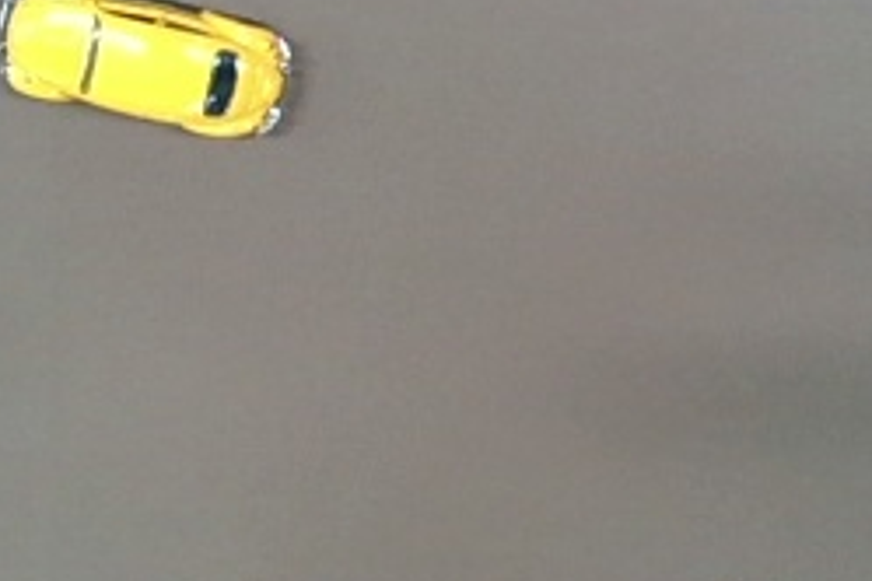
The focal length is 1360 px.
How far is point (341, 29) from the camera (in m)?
0.54
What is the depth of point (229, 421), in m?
0.56
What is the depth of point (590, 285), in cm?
54.9
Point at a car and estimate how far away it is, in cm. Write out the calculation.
Position in the image: (148, 54)
Edge pixels: (130, 117), (156, 1)
Size in the image = sqrt((156 - 130)**2 + (117 - 1)**2) = 119 px
Actual size ~ 4.6 cm
Distance from the camera = focal length * actual size / size in the image = 1360 * 4.6 / 119 = 52.6 cm
